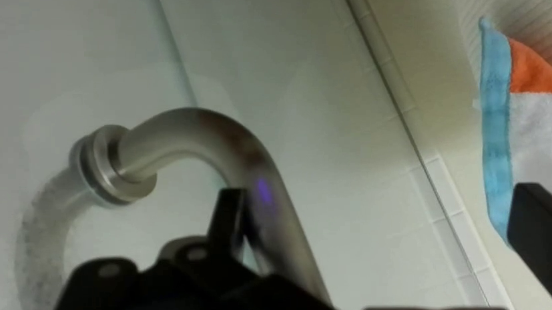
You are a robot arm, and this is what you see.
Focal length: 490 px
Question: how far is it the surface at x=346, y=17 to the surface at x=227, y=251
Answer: 95.9 cm.

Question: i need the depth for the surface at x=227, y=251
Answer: 12.1 cm.

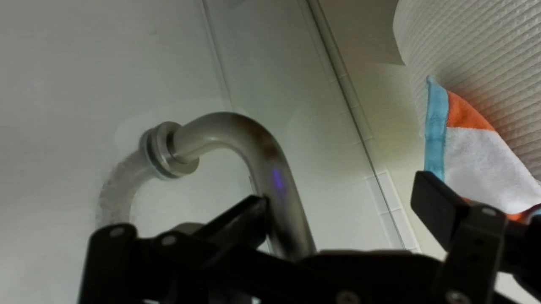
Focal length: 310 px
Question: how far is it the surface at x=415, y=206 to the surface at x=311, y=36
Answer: 94.3 cm.

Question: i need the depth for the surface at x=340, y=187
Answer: 87.9 cm.

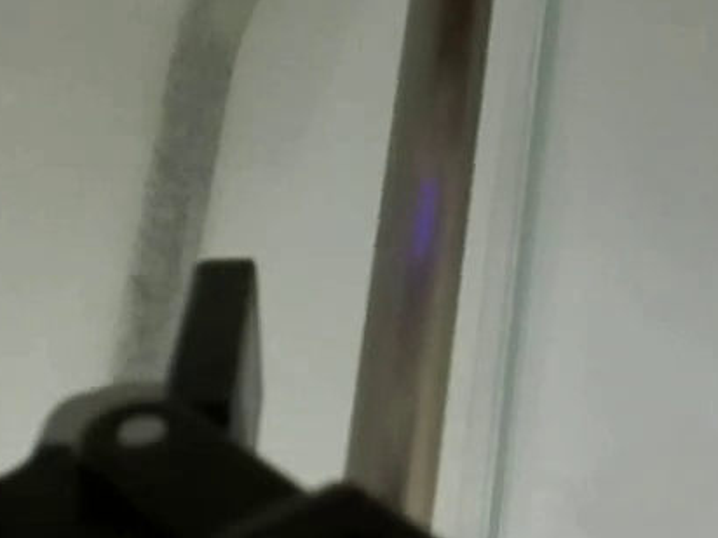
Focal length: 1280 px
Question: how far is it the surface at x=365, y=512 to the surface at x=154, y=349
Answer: 27.4 cm.

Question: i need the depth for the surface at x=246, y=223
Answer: 37.9 cm.

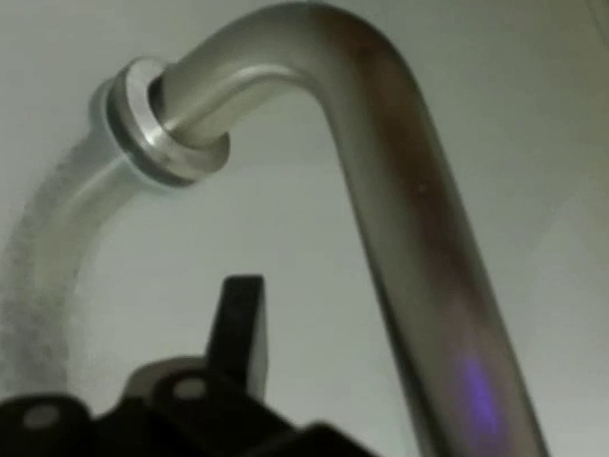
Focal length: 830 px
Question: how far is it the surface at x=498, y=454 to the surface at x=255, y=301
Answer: 4.9 cm.

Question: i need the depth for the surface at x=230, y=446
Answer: 10.3 cm.

